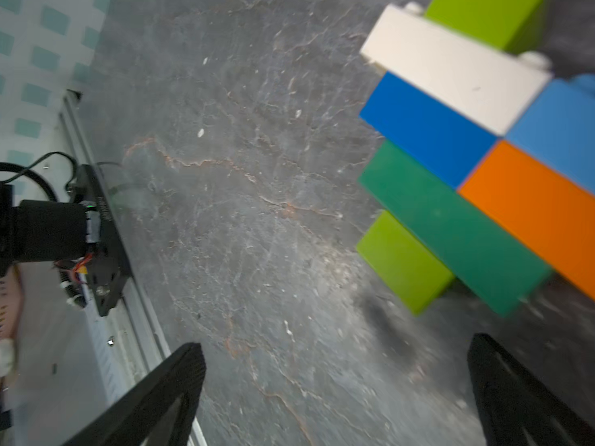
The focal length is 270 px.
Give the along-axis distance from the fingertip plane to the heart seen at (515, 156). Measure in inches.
The fingertips would draw level with the heart seen at (515, 156) after a forward move of 0.4 in.
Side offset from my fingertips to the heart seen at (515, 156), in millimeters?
The left/right gap between the gripper fingers and the heart seen at (515, 156) measures 49 mm to the right.
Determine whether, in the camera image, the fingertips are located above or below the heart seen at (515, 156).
In the camera image, the fingertips are below the heart seen at (515, 156).
